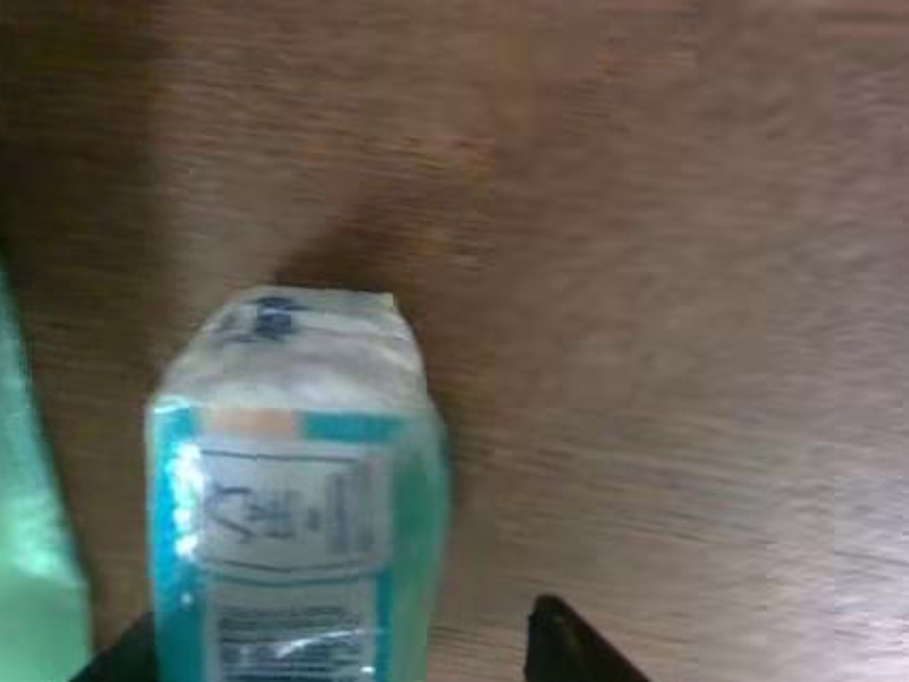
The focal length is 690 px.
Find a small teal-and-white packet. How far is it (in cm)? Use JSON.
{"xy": [296, 510], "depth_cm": 6.6}
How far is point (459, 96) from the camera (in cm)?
9.5
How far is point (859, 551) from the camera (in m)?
0.10
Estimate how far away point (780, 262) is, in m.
0.09
